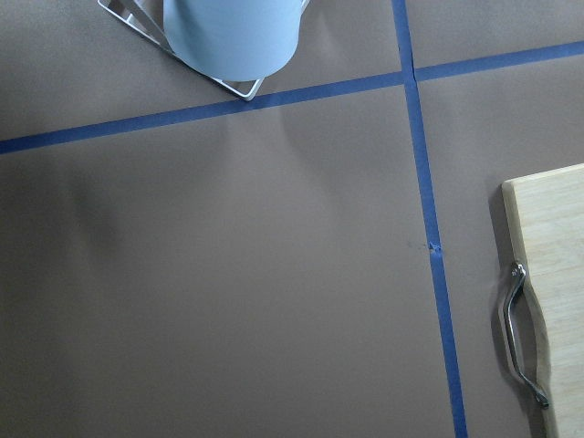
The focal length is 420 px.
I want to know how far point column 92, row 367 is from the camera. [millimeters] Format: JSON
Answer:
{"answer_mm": 331}
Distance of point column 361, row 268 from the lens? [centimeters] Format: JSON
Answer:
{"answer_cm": 32.7}
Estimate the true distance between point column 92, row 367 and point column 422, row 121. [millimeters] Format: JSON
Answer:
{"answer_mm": 317}
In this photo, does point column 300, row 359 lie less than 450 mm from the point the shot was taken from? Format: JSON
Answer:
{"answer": true}
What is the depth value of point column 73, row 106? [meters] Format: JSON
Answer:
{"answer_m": 0.321}
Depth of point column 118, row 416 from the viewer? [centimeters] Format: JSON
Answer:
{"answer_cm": 33.3}
